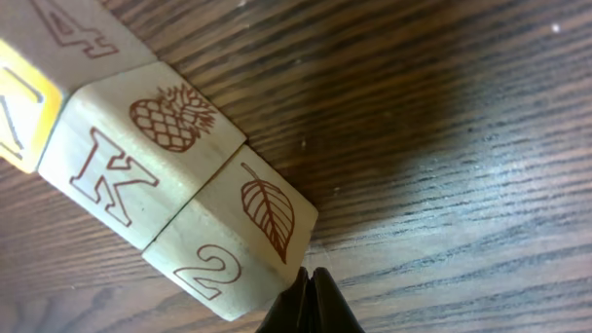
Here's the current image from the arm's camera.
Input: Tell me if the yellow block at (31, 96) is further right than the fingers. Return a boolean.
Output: false
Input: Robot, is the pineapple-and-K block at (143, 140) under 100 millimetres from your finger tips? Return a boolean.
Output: true
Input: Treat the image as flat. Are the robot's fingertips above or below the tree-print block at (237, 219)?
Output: below
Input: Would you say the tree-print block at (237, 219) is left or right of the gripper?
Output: left
